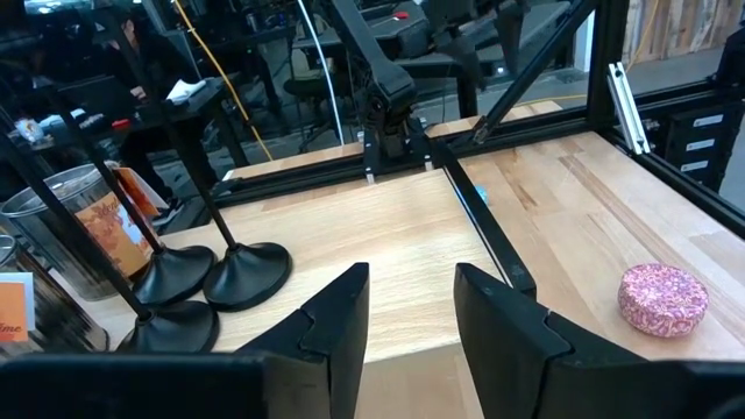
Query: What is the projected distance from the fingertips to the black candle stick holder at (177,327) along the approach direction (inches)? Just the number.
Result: 4.1
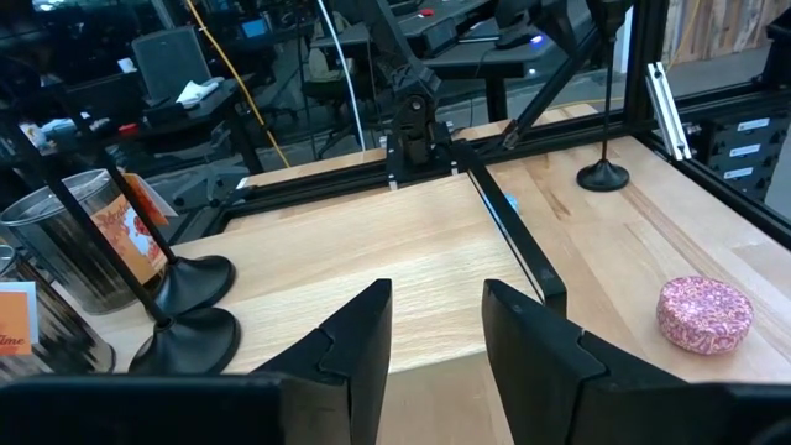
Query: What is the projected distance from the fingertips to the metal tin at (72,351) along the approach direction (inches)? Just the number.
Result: 3.8
